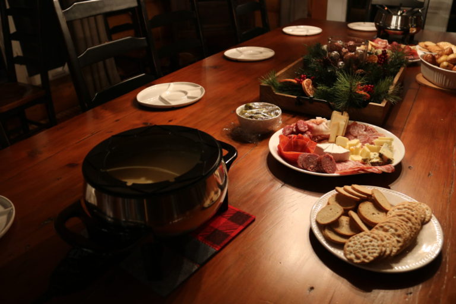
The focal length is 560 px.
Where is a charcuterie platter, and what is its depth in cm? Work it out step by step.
Pixel: (338, 152)
Edges: (269, 145), (404, 152)
Span in pixels = √((404 − 269)² + (152 − 145)²) = 135 px
Physical span ≈ 26.9 cm
Depth = focal length × physical span ÷ span in pixels = 560 × 26.9 ÷ 135 = 111.6 cm
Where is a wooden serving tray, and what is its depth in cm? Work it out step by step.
Pixel: (323, 105)
Edges: (259, 91), (389, 109)
Span in pixels = √((389 − 259)² + (109 − 91)²) = 131 px
Physical span ≈ 30.6 cm
Depth = focal length × physical span ÷ span in pixels = 560 × 30.6 ÷ 131 = 130.8 cm
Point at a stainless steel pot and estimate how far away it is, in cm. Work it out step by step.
Pixel: (148, 187)
Edges: (56, 228), (234, 148)
Span in pixels = √((234 − 56)² + (228 − 148)²) = 195 px
Physical span ≈ 29.1 cm
Depth = focal length × physical span ÷ span in pixels = 560 × 29.1 ÷ 195 = 83.6 cm
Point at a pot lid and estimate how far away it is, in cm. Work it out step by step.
Pixel: (151, 161)
Edges: (83, 171), (221, 150)
Span in pixels = √((221 − 83)² + (171 − 150)²) = 140 px
Physical span ≈ 21.4 cm
Depth = focal length × physical span ÷ span in pixels = 560 × 21.4 ÷ 140 = 85.6 cm
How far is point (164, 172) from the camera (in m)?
0.849
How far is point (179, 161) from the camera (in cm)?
85.9
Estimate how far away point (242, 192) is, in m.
1.035
